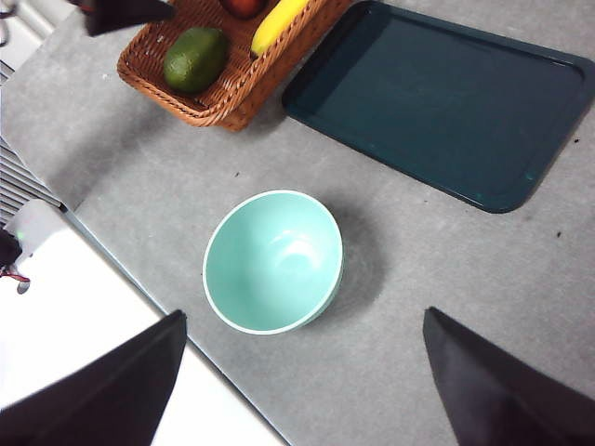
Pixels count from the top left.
A puck slides from the dark tray located at 469,111 horizontally toward the right border of the image. Will it go over the image's central vertical line? Answer: No
If one sentence says the dark tray located at 469,111 is not left of centre and another says the dark tray located at 469,111 is not right of centre, which sentence is correct, the second or the first? Answer: The first
